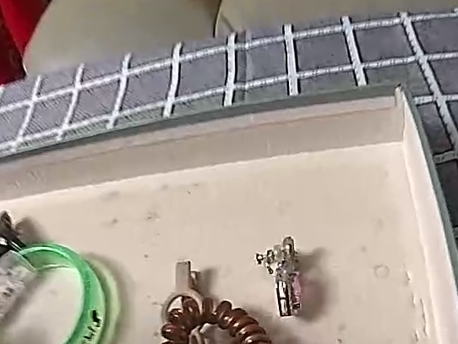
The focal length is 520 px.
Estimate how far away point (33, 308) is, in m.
0.24
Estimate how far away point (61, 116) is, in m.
0.34
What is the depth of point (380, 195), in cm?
22.7
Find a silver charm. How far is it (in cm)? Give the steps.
Position in the image: (280, 263)
Edge pixels: (273, 247), (300, 310)
Size in the image = √((300 - 273)² + (310 - 247)²) = 69 px
True size ≈ 2.8 cm
Depth = focal length × true size / size in the image = 520 × 2.8 / 69 = 21.1 cm
